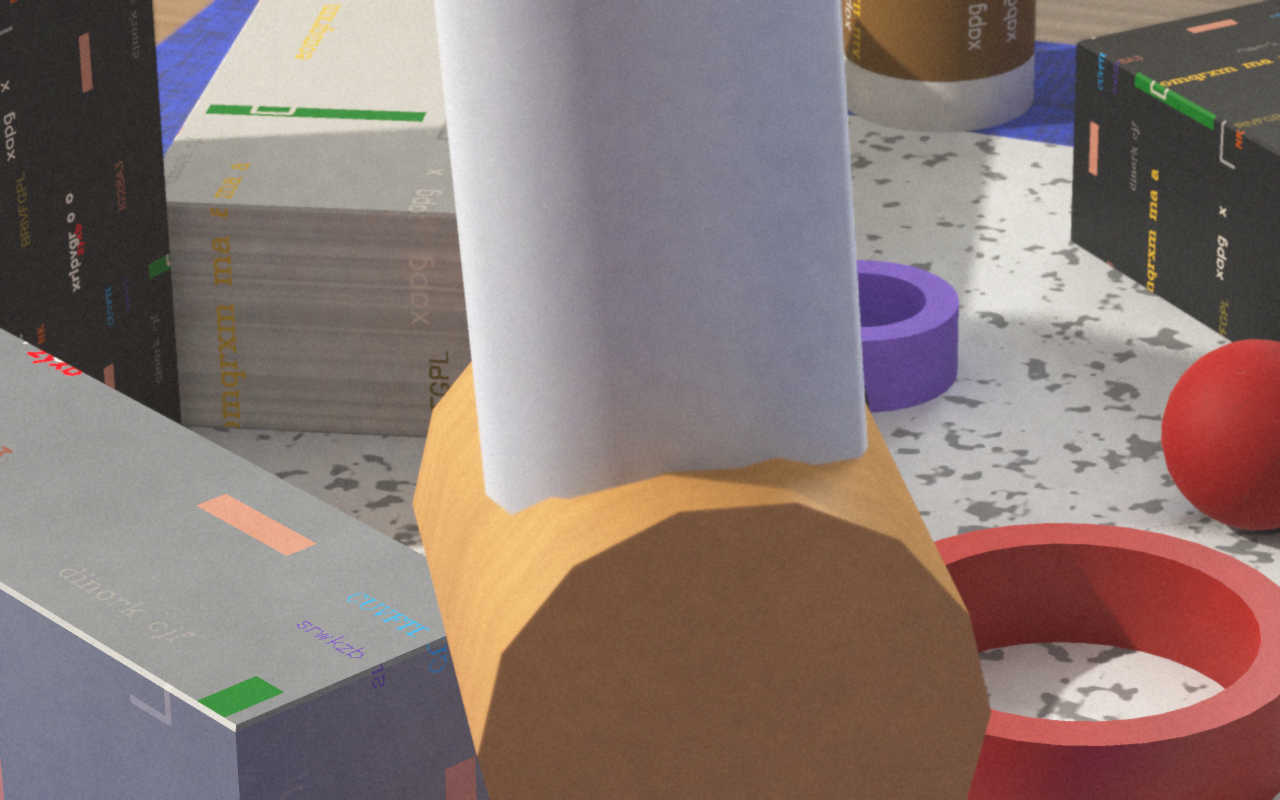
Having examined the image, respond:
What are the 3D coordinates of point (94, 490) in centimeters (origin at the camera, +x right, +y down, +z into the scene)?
(-10.4, 1.7, 82.4)

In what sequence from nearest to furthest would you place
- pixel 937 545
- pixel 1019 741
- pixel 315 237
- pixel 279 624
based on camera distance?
pixel 279 624
pixel 1019 741
pixel 937 545
pixel 315 237

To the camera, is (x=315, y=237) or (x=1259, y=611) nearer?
(x=1259, y=611)

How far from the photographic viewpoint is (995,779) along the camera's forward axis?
848 mm

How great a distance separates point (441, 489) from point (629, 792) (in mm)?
59

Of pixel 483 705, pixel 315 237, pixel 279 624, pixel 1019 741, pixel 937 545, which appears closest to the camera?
pixel 483 705

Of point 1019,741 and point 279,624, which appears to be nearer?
point 279,624

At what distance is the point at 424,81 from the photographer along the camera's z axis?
107.2 cm

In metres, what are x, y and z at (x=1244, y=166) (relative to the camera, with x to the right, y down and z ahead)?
(0.146, -0.056, 1.041)

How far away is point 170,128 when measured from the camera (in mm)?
1203

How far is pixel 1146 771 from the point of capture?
0.844 meters

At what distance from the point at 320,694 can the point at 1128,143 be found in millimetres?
396

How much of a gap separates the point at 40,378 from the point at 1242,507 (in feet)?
0.888

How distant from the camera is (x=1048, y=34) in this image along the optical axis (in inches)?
63.82

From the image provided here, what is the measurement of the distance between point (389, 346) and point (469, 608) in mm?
469

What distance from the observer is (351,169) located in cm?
102.1

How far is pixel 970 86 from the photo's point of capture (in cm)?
118.7

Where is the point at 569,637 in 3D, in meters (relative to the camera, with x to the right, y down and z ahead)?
(-0.009, 0.029, 0.526)

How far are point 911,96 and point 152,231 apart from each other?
0.275 meters

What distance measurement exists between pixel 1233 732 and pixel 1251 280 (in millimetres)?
224

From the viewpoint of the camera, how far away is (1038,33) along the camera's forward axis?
162.2 centimetres

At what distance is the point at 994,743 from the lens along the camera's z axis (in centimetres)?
84.5
